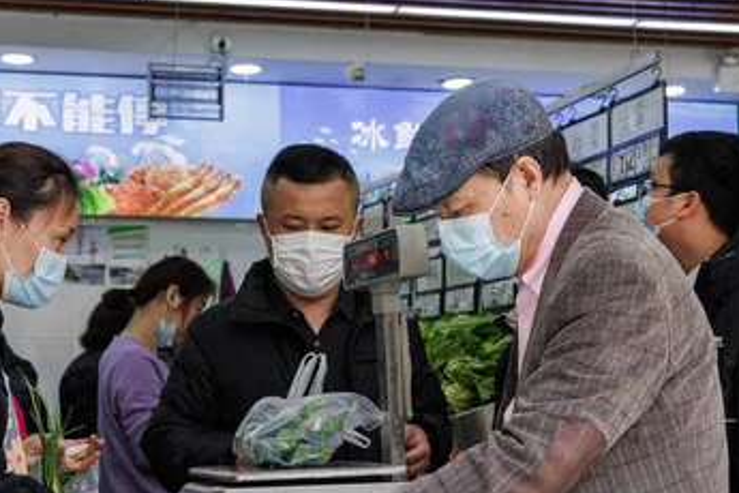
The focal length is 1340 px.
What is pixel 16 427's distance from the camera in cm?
235

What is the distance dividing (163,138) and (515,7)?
2906mm

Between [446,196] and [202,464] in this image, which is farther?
[202,464]

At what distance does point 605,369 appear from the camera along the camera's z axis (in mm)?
2018

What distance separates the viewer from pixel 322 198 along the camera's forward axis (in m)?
3.32

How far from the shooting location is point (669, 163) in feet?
13.0

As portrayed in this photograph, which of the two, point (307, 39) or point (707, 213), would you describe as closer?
point (707, 213)

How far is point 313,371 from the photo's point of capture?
3145mm

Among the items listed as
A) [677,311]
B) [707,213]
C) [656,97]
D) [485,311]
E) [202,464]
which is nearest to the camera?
[677,311]

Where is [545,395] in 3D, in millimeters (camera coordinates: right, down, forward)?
(263, 224, 2035)

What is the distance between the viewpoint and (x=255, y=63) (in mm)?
10214

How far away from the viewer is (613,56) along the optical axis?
428 inches

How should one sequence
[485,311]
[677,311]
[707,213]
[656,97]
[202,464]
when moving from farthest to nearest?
[485,311], [656,97], [707,213], [202,464], [677,311]

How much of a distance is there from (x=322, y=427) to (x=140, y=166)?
27.0ft

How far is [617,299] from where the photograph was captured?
206 cm

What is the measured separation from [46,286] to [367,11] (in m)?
7.50

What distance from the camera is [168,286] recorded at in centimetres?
494

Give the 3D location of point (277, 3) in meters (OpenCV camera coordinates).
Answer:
(-0.64, -1.68, 9.37)

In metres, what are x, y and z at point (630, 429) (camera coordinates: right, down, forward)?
(0.40, 0.28, 2.10)

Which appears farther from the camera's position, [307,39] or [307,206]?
[307,39]

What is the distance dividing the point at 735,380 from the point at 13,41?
7.25 m

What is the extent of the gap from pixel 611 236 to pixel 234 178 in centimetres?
873

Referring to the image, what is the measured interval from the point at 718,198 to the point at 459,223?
1.82m
